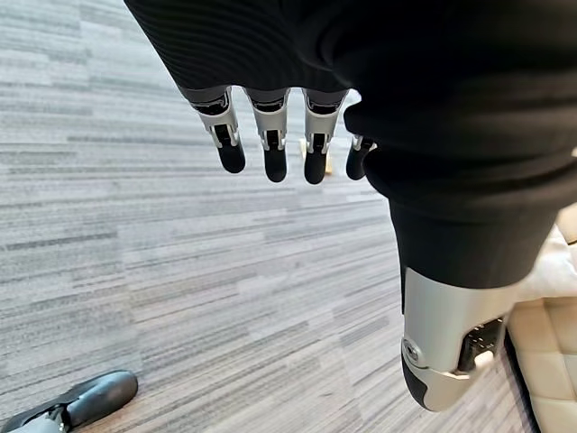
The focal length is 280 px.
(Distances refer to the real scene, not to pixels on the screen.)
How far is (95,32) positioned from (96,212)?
1.425ft

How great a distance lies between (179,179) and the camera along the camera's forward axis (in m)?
0.661

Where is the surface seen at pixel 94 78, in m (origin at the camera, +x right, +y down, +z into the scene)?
(-0.442, -0.338, 0.617)

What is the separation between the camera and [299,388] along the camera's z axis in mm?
693

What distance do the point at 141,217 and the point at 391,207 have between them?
635 millimetres

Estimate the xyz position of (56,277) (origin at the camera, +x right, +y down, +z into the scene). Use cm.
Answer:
(-42.7, 8.3, 50.1)

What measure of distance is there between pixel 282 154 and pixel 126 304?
52.0 cm

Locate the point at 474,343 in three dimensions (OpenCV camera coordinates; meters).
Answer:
(0.041, 0.026, 0.064)

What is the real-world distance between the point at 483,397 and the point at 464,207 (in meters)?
1.430

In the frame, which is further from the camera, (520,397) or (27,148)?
(520,397)

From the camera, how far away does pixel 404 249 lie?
0.220ft

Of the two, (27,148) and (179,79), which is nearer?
(179,79)

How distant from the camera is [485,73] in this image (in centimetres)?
4.3

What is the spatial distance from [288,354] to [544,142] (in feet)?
2.405

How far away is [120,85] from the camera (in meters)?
0.642

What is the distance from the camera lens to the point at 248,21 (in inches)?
2.54

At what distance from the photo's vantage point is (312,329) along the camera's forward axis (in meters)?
0.757

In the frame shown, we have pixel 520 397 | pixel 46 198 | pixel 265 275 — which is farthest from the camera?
pixel 520 397

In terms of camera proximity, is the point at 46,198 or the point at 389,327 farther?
the point at 389,327

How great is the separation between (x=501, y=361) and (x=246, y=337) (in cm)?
121.9

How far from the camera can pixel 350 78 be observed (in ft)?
0.197

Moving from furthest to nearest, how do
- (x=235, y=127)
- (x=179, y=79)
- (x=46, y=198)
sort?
(x=46, y=198)
(x=235, y=127)
(x=179, y=79)

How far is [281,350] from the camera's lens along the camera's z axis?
0.693 meters
